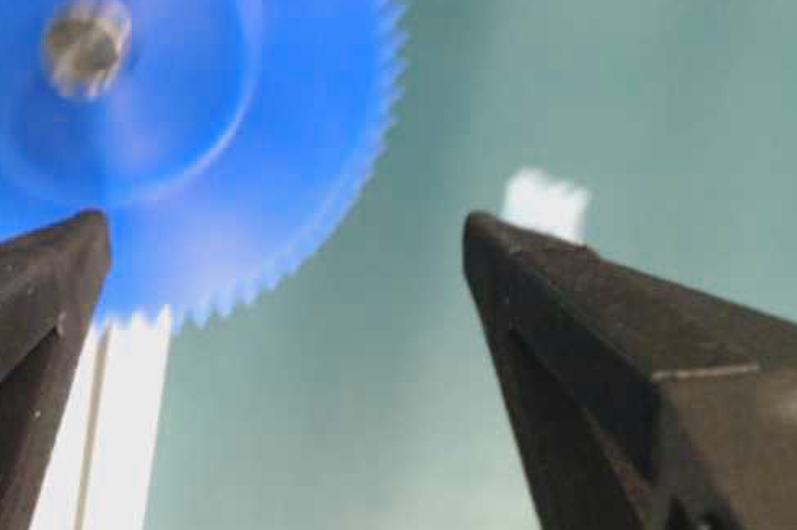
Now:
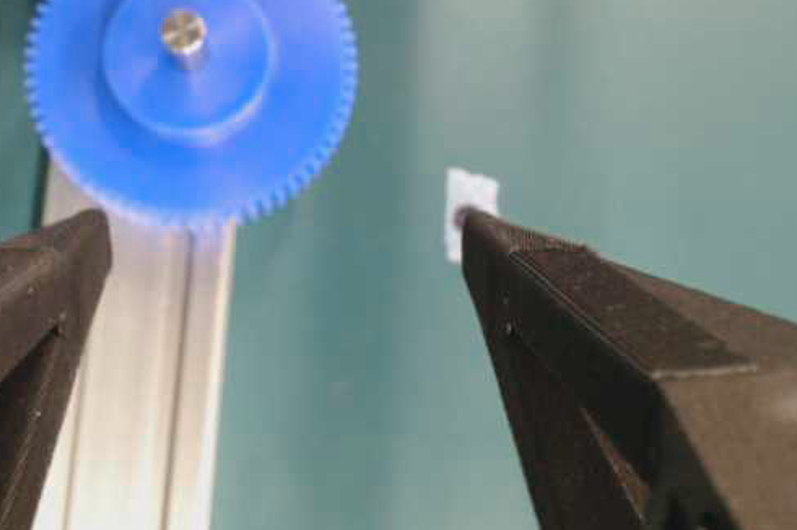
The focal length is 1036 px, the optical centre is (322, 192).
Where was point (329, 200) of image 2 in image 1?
hidden
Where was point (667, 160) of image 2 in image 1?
out of view
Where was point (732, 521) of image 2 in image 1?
on the gripper
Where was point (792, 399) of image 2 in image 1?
on the gripper
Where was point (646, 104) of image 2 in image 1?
out of view
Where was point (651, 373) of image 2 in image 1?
on the gripper
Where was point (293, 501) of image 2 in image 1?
out of view
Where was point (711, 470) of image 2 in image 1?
on the gripper
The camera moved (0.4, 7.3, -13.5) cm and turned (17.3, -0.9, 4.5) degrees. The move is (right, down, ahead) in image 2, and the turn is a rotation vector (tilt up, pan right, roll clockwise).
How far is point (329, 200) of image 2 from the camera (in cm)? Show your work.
Match in image 1: hidden, so can't triangulate
Estimated depth ≈ 35.9 cm
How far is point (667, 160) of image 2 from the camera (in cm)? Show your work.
Match in image 1: out of view, so can't triangulate
Estimated depth ≈ 37.0 cm
